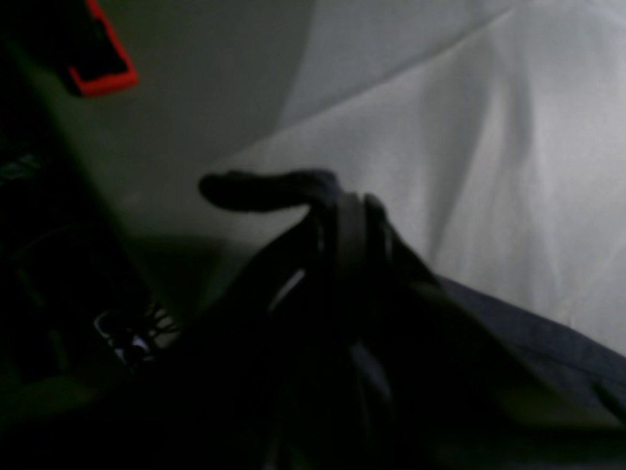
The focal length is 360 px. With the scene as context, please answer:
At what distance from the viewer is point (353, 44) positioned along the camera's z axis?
25.5 centimetres

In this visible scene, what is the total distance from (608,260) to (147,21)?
0.413 meters

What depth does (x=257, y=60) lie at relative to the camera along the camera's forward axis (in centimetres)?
22.9

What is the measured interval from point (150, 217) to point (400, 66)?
0.205 meters

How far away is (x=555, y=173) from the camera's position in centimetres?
30.5

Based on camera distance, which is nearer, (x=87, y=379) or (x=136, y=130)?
(x=136, y=130)

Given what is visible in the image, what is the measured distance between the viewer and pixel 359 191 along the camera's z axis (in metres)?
0.239

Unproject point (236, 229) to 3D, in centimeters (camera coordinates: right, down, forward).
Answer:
(-4.4, -0.3, 20.9)

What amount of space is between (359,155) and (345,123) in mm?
24

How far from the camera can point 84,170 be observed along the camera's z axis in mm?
190

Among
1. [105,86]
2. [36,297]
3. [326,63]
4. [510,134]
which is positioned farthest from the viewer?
[36,297]

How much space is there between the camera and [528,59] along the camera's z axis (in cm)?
31.5

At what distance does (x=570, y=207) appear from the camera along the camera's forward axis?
0.305 m

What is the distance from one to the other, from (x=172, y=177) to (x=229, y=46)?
3.61 inches

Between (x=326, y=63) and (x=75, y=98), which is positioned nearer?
(x=75, y=98)

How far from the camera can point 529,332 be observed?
0.255 meters

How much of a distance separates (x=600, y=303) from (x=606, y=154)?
15.2 cm

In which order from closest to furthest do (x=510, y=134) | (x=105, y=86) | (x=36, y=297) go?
(x=105, y=86), (x=510, y=134), (x=36, y=297)

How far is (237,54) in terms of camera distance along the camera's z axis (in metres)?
0.225

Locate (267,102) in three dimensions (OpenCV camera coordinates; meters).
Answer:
(-0.028, -0.083, 0.227)

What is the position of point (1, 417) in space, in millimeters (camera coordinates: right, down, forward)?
(-608, 357, 721)

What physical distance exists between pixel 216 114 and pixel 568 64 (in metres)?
0.348
